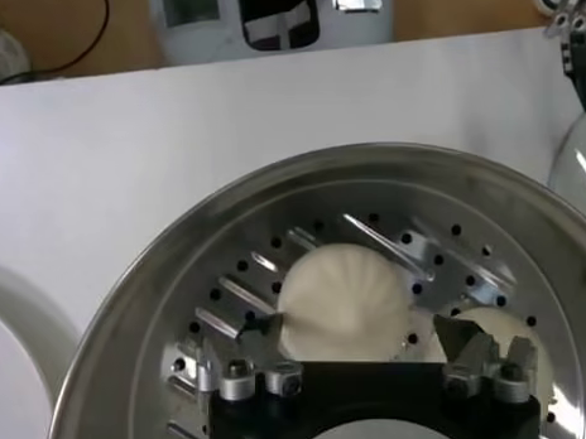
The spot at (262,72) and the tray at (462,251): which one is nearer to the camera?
The tray at (462,251).
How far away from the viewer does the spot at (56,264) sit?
Approximately 40.3 centimeters.
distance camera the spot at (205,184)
Approximately 41.3 centimeters.
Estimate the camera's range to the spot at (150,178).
Approximately 41.3 centimeters.
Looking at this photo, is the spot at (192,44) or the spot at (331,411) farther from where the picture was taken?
The spot at (192,44).
